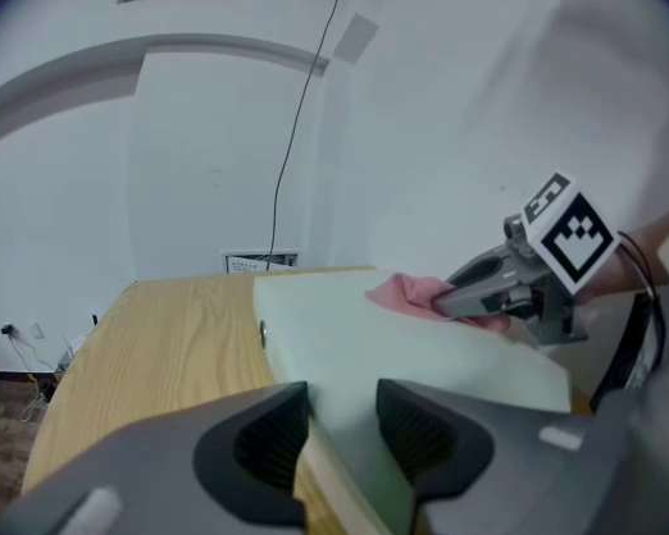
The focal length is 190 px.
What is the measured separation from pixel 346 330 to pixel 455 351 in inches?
3.47

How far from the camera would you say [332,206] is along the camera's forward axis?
76.3cm

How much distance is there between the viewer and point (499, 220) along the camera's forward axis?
0.27m

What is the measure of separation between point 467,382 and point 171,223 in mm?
837

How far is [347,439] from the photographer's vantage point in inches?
2.97

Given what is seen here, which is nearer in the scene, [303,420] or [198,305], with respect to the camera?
[303,420]

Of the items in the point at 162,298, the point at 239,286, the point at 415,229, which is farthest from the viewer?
the point at 415,229

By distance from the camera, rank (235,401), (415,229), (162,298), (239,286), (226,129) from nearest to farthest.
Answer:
(235,401), (162,298), (239,286), (415,229), (226,129)

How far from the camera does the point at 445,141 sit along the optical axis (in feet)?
1.14

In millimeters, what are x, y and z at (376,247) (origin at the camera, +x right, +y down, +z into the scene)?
(123, -60, 563)

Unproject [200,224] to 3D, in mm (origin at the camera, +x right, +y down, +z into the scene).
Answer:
(-473, -160, 608)

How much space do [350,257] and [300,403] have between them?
618 mm

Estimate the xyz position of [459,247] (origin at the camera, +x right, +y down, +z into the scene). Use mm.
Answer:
(244, -43, 341)

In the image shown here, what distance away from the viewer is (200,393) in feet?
0.43

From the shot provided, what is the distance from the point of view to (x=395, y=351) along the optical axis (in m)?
0.12

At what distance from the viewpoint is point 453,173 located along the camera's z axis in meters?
0.34

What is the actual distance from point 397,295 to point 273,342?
15.4cm

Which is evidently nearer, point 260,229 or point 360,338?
point 360,338

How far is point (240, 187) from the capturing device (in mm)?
628

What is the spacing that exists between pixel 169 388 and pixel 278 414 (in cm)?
15.5

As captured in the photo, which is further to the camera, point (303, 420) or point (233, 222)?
point (233, 222)

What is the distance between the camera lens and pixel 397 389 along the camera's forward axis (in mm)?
78

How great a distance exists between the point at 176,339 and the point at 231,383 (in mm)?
103
